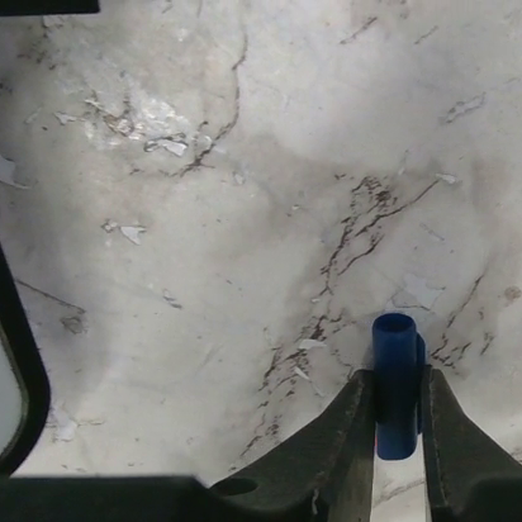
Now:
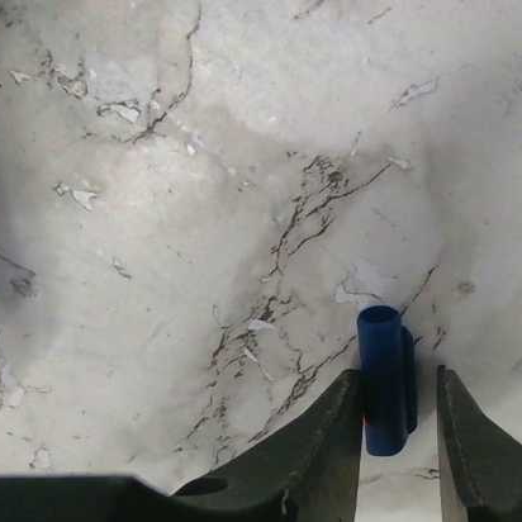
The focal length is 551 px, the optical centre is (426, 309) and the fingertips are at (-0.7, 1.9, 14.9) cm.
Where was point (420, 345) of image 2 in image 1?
[467, 351]
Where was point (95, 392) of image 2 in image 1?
[148, 420]
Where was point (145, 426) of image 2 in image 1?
[198, 449]
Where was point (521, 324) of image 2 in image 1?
out of view
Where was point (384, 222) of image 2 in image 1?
[432, 236]
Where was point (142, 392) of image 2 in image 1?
[195, 416]
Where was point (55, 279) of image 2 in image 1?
[105, 314]
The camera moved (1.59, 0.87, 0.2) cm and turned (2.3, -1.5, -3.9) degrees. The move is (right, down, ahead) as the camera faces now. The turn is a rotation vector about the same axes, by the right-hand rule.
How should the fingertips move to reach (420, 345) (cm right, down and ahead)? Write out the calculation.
In image 1: (467, 351)
Lens distortion: small
Corrected for the turn = (467, 351) rotated by (-2.3, 1.5, 3.9) degrees = (478, 377)
Disparity in x = 478 - 420 = 58 px
Pixels from centre = 478 - 426 = 52 px
Depth = (focal length * move right - pixels from centre * move ahead) / disparity = (551 * 1.59 - 52 * 0.2) / 58 = (876.09 - 10.4) / 58 = 865.69 / 58 = 14.9 cm
Right of the camera = (x - centre x) * depth / focal length = (420 - 426) * 14.9 / 551 = -0.2 cm
Down from the camera = (y - centre y) * depth / focal length = (345 - 309) * 14.9 / 551 = 1.0 cm
From the fingertips = (right, down, depth) - fingertips = (-0.2, 1.0, 14.9) - (-0.7, 1.9, 14.9) = (0.5, -0.9, 0.0) cm
Between the fingers? maybe
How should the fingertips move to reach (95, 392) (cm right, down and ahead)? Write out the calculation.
In image 1: (148, 420)
Lens distortion: small
Corrected for the turn = (148, 420) rotated by (-2.3, 1.5, 3.9) degrees = (156, 423)
Disparity in x = 156 - 95 = 61 px
Pixels from centre = 156 - 426 = -270 px
Depth = (focal length * move right - pixels from centre * move ahead) / disparity = (551 * 1.59 - (-270) * 0.2) / 61 = (876.09 - (-54)) / 61 = 930.09 / 61 = 15.2 cm
Right of the camera = (x - centre x) * depth / focal length = (95 - 426) * 15.2 / 551 = -9.1 cm
Down from the camera = (y - centre y) * depth / focal length = (392 - 309) * 15.2 / 551 = 2.3 cm
From the fingertips = (right, down, depth) - fingertips = (-9.1, 2.3, 15.2) - (-0.7, 1.9, 14.9) = (-8.4, 0.4, 0.3) cm
Between the fingers? no
